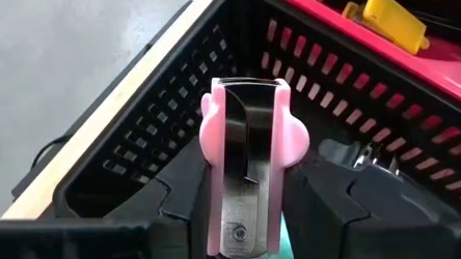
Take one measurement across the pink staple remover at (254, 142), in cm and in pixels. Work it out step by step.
Real size ≈ 5.2 cm
Edge pixels: (254, 79), (254, 256)
Size in pixels = 256 - 79 = 177 px
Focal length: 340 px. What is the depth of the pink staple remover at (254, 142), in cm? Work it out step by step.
Depth = focal length × real size / size in pixels = 340 × 5.2 / 177 = 10.0 cm
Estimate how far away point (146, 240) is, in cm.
3.7
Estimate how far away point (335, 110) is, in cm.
15.1
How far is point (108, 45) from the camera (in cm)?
112.9
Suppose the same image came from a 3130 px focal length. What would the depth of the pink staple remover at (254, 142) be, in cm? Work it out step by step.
Depth = focal length × real size / size in pixels = 3130 × 5.2 / 177 = 92.0 cm
